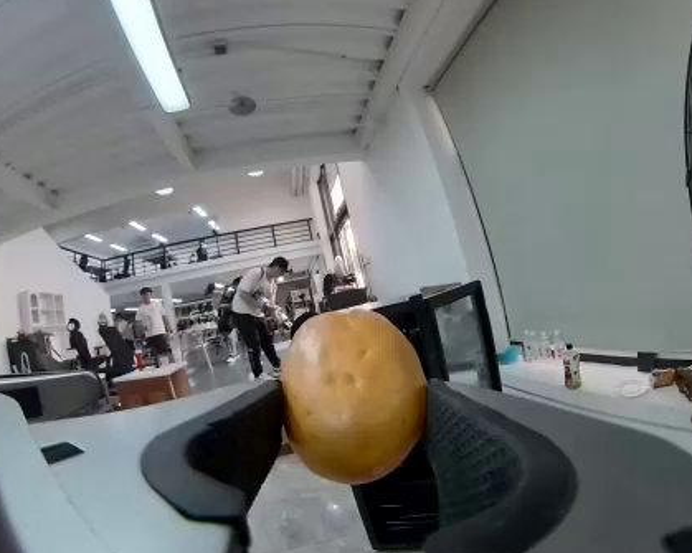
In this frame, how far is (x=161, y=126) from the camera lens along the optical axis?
160.0 centimetres

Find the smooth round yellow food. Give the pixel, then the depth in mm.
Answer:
(352, 395), 84 mm

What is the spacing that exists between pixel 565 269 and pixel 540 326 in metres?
0.425

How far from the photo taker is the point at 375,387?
0.086 m

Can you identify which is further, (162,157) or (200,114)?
(162,157)

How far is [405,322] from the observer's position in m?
0.817

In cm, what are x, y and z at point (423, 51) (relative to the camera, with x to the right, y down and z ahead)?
(59.8, -172.8, 145.0)

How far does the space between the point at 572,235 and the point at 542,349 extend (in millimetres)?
737

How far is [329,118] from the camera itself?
248.7 centimetres

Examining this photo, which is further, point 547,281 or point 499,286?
point 499,286

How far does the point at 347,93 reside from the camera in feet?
7.064

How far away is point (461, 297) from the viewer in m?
0.846

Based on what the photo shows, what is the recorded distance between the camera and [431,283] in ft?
7.091

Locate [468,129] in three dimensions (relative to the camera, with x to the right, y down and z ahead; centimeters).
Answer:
(92.3, -109.8, 157.8)

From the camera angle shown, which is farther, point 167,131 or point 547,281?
point 167,131

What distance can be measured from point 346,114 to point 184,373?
3.321m

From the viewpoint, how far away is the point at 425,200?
78.06 inches

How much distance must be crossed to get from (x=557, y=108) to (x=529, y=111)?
0.189 meters
